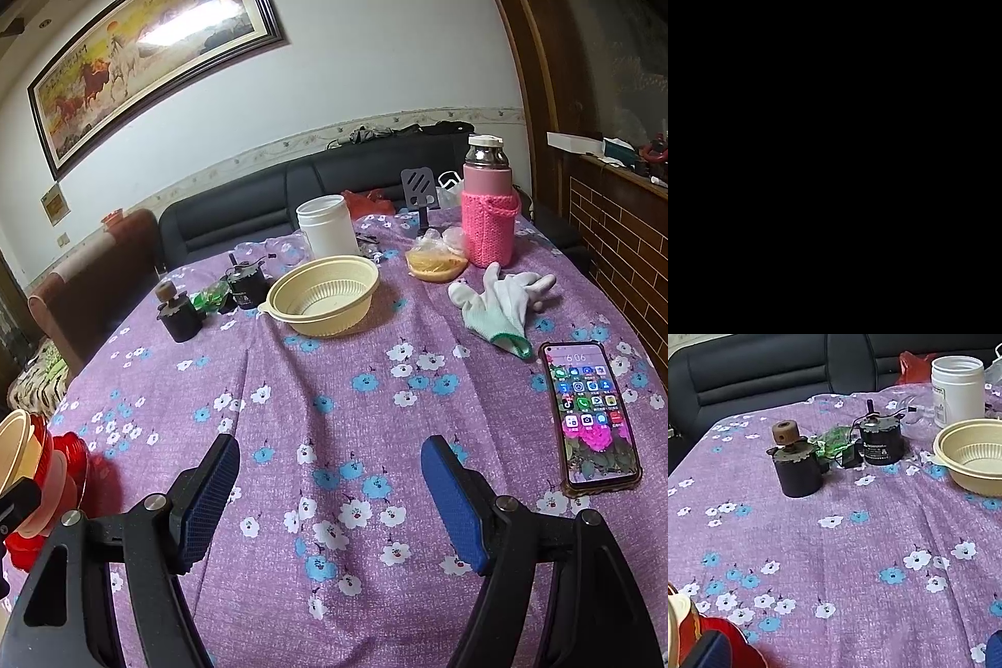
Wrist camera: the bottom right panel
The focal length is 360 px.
In camera coordinates, the spot at (746, 434) has a depth of 69.0 centimetres.
Of the spot at (947, 632) and the spot at (876, 540), the one nearer the lens is the spot at (947, 632).
The distance from the spot at (791, 437) to the spot at (755, 536) is 13.3 centimetres.
From the viewpoint of this photo, the spot at (727, 348) is 152.1 centimetres away.
In the real scene, the spot at (864, 486) and the spot at (947, 632) are separated by 24.0 centimetres, point to point.
The camera sees the spot at (791, 437) at a depth of 45.9 centimetres.
The spot at (864, 486) appears at a camera distance of 47.2 centimetres.
